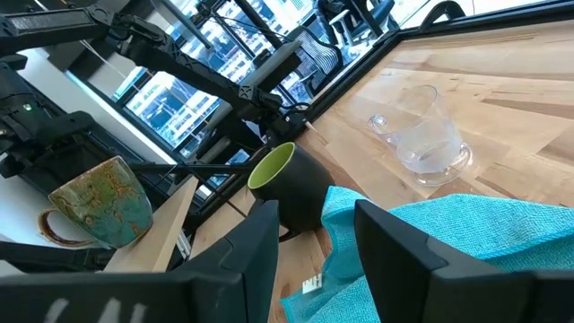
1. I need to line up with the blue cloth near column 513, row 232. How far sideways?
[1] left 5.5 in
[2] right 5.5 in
[2]
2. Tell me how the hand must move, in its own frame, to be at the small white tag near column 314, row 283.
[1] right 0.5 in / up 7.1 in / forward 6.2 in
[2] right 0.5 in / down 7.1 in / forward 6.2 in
[2]
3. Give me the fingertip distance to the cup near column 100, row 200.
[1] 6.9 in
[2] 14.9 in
[2]
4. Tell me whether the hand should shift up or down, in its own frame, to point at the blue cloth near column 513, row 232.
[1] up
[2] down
[2]
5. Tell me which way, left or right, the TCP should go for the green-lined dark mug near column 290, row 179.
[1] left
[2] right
[1]
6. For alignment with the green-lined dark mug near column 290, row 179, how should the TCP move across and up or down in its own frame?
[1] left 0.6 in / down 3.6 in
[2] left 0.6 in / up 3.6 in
[1]
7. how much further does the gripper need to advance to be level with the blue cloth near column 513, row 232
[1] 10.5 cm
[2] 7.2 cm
[2]
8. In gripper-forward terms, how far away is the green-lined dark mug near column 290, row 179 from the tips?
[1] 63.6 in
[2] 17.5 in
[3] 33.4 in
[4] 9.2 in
[4]
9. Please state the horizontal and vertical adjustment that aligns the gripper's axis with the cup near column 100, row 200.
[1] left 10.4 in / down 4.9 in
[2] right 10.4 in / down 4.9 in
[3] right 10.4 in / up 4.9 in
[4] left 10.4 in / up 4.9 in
[1]
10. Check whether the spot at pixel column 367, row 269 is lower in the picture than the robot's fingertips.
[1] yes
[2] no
[1]
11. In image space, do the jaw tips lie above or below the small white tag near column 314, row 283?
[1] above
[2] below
[1]
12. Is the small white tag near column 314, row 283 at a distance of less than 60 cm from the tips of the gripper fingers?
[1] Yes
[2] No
[1]
